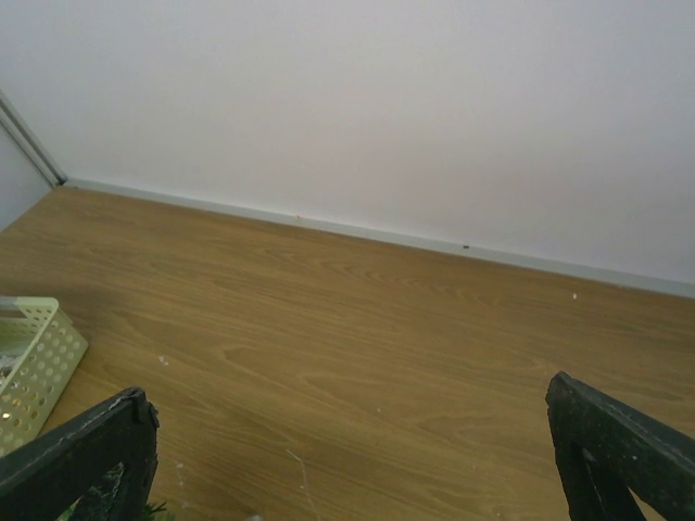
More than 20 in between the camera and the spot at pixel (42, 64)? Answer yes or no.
Yes
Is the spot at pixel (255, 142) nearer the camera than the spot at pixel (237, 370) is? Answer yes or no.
No
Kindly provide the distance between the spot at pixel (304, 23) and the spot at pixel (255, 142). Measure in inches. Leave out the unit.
8
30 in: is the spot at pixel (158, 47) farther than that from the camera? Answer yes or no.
No
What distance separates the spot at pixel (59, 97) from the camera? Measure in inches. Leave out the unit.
27
